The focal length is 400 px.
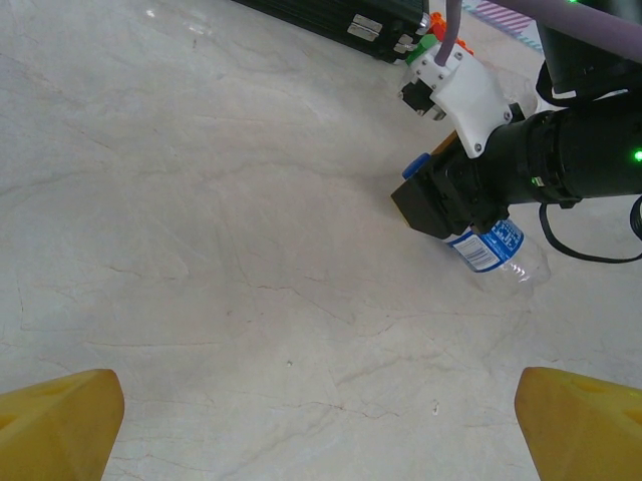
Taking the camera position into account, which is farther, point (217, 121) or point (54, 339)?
point (217, 121)

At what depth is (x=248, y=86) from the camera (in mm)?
380

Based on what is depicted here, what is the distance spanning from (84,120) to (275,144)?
0.518 feet

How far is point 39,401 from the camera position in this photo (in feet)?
0.238

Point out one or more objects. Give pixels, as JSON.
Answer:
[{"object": "clear plastic bottle", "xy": [489, 245]}]

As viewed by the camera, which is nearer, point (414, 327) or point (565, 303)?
point (414, 327)

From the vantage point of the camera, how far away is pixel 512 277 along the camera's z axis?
0.418 metres

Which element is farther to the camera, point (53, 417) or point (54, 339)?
point (54, 339)

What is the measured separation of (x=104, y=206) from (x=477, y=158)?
0.277 metres

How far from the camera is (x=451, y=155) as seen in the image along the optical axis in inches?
11.18

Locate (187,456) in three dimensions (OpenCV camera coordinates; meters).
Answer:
(-0.086, 0.143, 0.260)

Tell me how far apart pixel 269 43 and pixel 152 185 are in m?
0.204

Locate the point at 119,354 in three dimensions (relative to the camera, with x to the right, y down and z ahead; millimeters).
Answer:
(-133, 77, 267)

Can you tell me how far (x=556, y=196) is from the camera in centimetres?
24.5

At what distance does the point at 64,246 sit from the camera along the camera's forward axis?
0.277 m

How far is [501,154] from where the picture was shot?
262 millimetres

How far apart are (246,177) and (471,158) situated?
0.185 m

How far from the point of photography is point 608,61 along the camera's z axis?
0.628 ft
